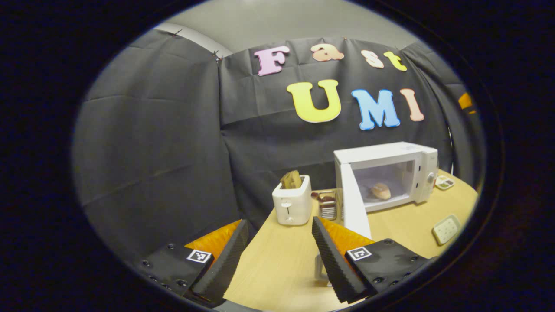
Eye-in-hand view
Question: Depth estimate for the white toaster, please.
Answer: ~48.6 cm

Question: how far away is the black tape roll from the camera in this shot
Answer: not in frame

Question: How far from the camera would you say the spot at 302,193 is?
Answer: ~48.6 cm

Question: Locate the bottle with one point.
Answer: not in frame

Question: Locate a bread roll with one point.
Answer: 381,190

